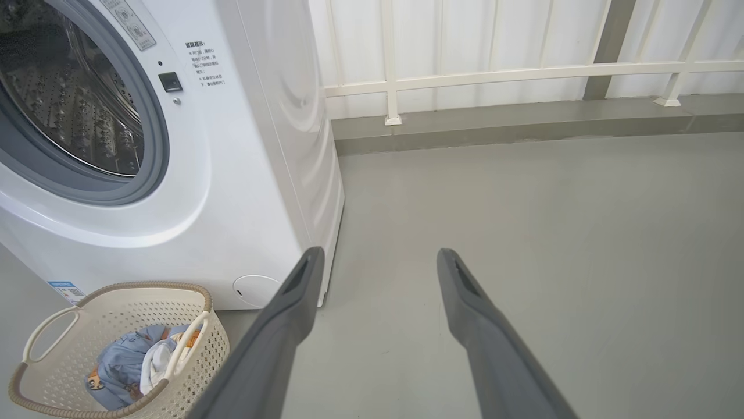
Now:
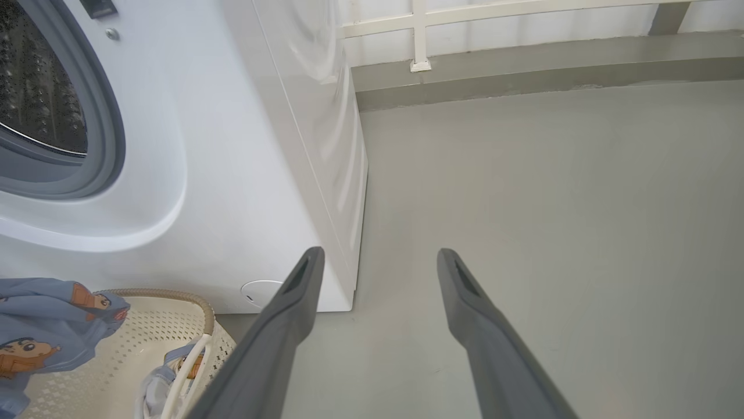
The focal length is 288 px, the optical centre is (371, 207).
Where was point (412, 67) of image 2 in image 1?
[386, 122]
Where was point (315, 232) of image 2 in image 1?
[293, 235]
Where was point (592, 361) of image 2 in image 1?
hidden
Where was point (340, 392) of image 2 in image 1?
[306, 371]
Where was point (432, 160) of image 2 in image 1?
[397, 196]
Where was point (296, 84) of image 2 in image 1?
[286, 134]
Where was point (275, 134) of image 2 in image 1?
[270, 165]
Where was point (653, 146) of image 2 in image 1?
[573, 188]
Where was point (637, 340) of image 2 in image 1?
[539, 331]
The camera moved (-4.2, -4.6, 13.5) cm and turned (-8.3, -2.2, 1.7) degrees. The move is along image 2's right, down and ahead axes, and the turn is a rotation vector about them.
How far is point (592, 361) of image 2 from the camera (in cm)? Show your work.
In image 1: hidden, so can't triangulate
Estimated depth ≈ 36.6 cm
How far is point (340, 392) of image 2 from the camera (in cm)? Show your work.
In image 1: (306, 371)
Lens distortion: small
Corrected for the turn = (306, 371) rotated by (8.3, 2.2, -1.7) degrees = (325, 320)
Shift in y = 320 - 392 = -72 px
Pixels from centre = 320 - 207 = 113 px
Depth = (focal length * move down - pixels from centre * move ahead) / shift = (288 * (-4.6) - 113 * 13.5) / (-72) = (-1324.8 - 1525.5) / (-72) = -2850.3 / (-72) = 39.6 cm
